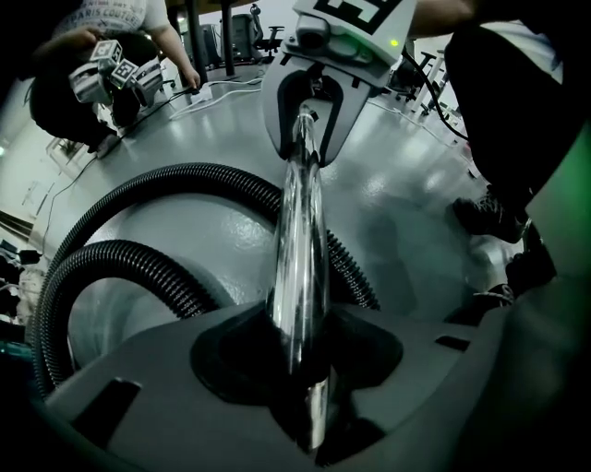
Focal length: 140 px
Input: Which one's nearer, the spot at pixel (267, 153) or the spot at pixel (176, 220)? Answer in a sentence.
Output: Of the spot at pixel (267, 153) and the spot at pixel (176, 220), the lower depth value goes to the spot at pixel (176, 220).
Input: camera to the spot at pixel (274, 112) distance pls
Answer in a sentence.
Output: In camera coordinates, the spot at pixel (274, 112) has a depth of 12.3 cm.
Input: Taking 30 cm as the threshold, is the spot at pixel (235, 271) beyond it from the camera?
Output: no
Input: The spot at pixel (360, 141) or the spot at pixel (199, 266): which one is farther away from the camera? Answer in a sentence.
Output: For the spot at pixel (360, 141) versus the spot at pixel (199, 266), the deeper object is the spot at pixel (360, 141).
Input: How far from the camera would you say the spot at pixel (258, 246) is? Answer in a sentence.
Output: Looking through the camera, the spot at pixel (258, 246) is about 16.0 cm away.
Input: What is the direct line distance between the spot at pixel (274, 112) and the spot at pixel (258, 246)? Answer in a sentence.
Output: The segment joining the spot at pixel (274, 112) and the spot at pixel (258, 246) has a length of 15.3 cm.
Input: Compute the norm of the vector from the spot at pixel (176, 220) to the spot at pixel (199, 266). Answer in a sentence.
Output: The real-world distance between the spot at pixel (176, 220) and the spot at pixel (199, 266) is approximately 8.2 cm.
